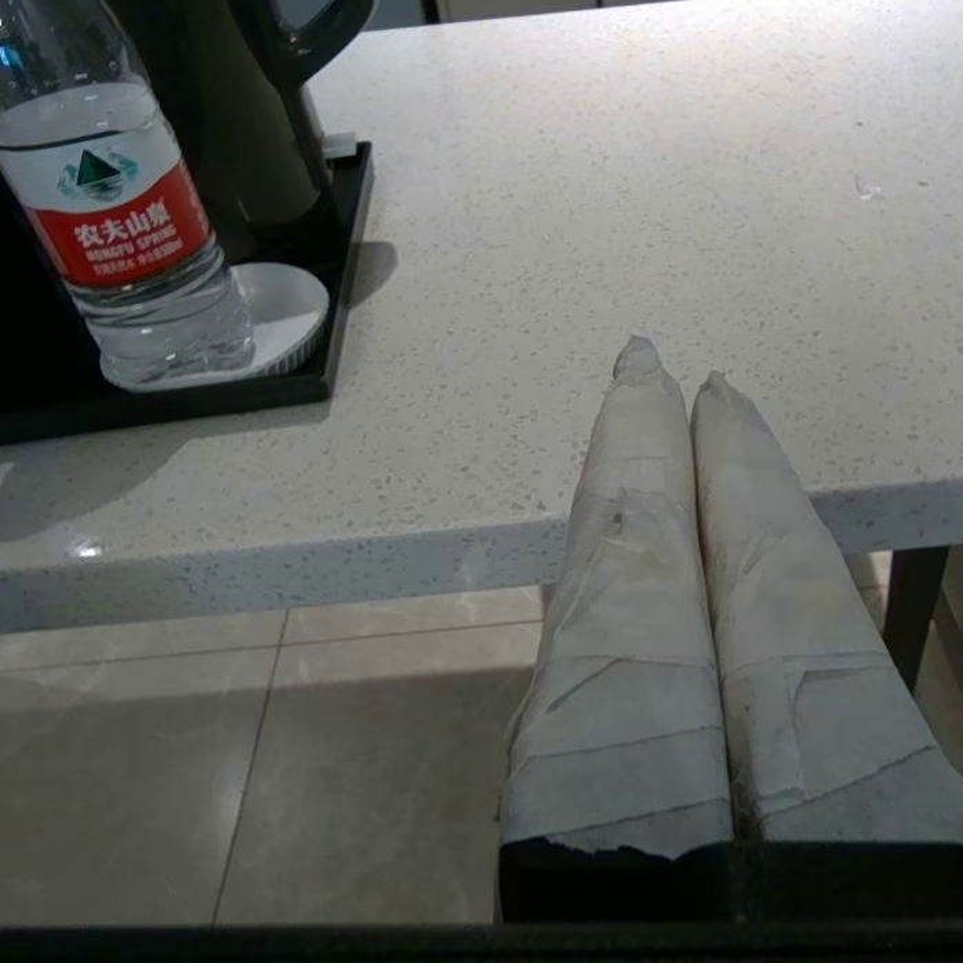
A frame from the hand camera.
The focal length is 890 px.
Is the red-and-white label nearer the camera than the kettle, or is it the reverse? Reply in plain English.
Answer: Comparing the red-and-white label and the kettle, the smaller distance from the camera belongs to the red-and-white label.
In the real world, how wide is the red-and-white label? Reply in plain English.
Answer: From the image, the width of the red-and-white label is estimated at 60mm.
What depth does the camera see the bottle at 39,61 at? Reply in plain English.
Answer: The camera sees the bottle at 39,61 at a depth of 303mm.
